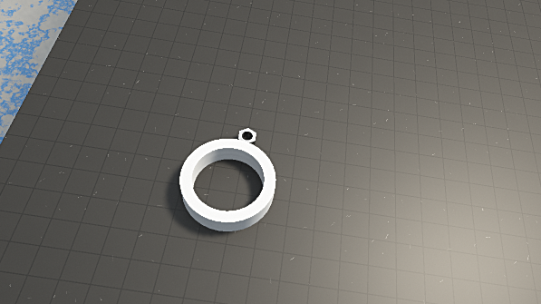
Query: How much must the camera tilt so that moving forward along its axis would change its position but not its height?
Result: 57 degrees
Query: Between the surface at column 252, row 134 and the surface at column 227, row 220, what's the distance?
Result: 4.6 inches
